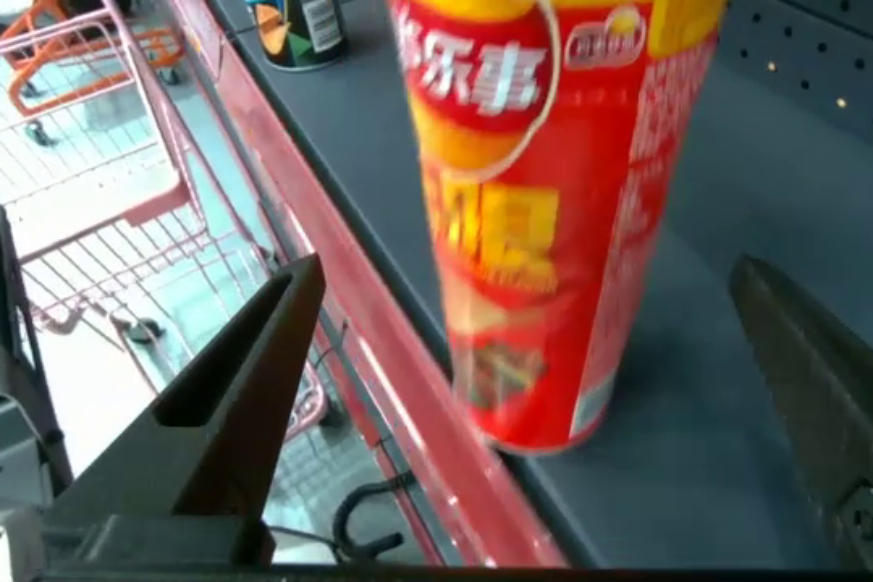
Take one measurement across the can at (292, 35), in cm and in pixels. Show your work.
Physical span ≈ 6.0 cm
Opposite edges: (259, 35), (345, 35)
Span in pixels = 345 - 259 = 86 px
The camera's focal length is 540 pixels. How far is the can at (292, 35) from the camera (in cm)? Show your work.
Distance from the camera = focal length × physical span / span in pixels = 540 × 6.0 / 86 = 37.7 cm
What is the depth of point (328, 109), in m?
0.352
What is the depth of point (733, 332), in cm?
24.0
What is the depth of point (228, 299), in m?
1.409
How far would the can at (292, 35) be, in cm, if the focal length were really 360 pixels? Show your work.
Distance from the camera = focal length × physical span / span in pixels = 360 × 6.0 / 86 = 25.1 cm
